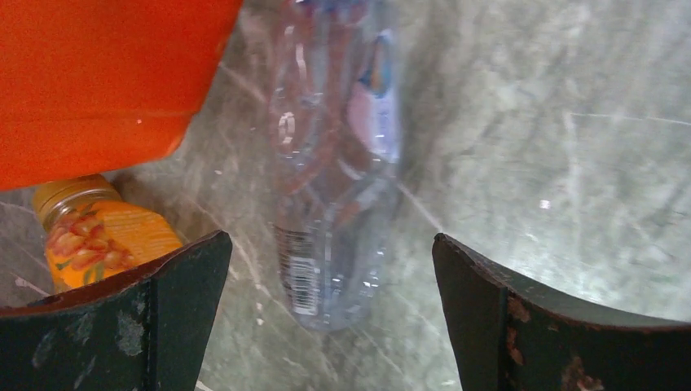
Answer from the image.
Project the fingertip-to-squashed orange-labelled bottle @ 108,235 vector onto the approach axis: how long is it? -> 16 mm
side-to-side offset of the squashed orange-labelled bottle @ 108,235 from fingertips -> left: 115 mm
